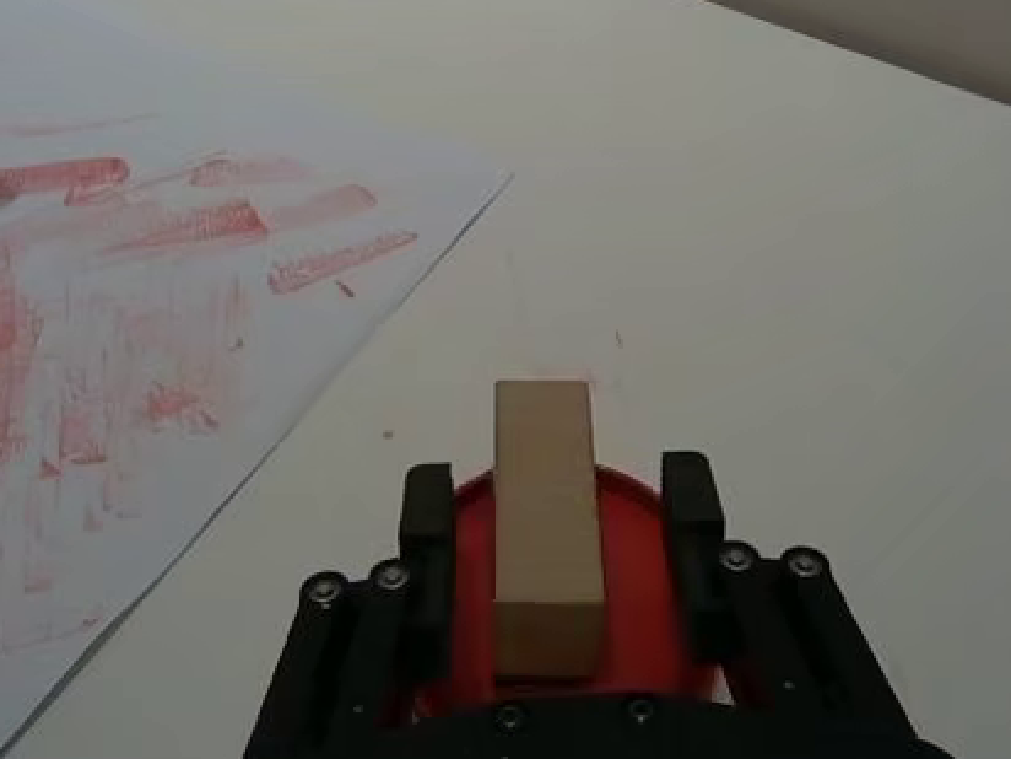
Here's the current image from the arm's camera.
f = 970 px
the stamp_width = 0.6 inches
